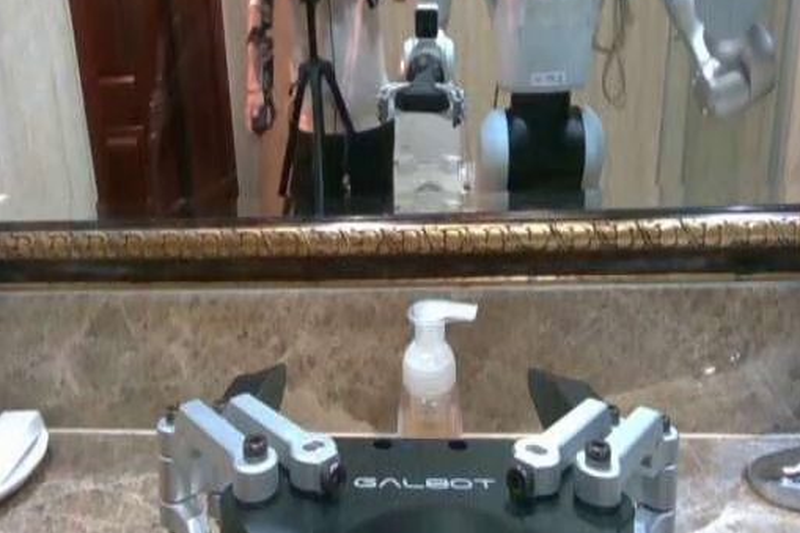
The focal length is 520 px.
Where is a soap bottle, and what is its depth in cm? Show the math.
Position in the image: (429, 398)
Opposite edges: (402, 365), (455, 372)
Apparent size = √((455 − 402)² + (372 − 365)²) = 53 px
Real size ≈ 4.1 cm
Depth = focal length × real size ÷ apparent size = 520 × 4.1 ÷ 53 = 40.2 cm
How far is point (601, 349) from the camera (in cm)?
48.9
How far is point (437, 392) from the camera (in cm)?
39.4
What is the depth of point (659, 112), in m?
2.49
